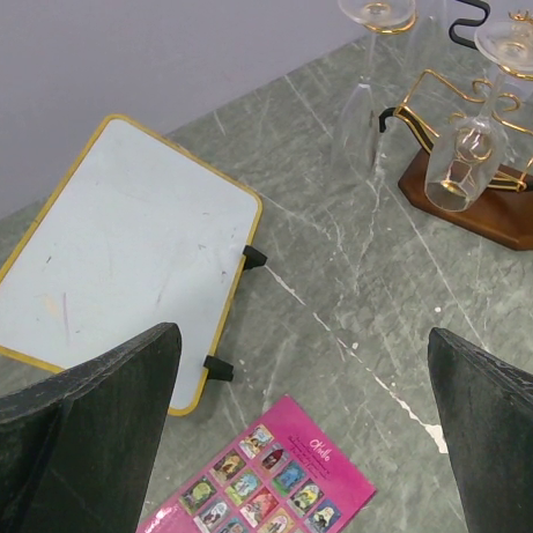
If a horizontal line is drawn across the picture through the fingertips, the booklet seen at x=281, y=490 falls below it.
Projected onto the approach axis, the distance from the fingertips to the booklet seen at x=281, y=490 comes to 4 cm.
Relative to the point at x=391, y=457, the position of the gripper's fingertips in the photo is higher.
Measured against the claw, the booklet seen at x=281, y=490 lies left.
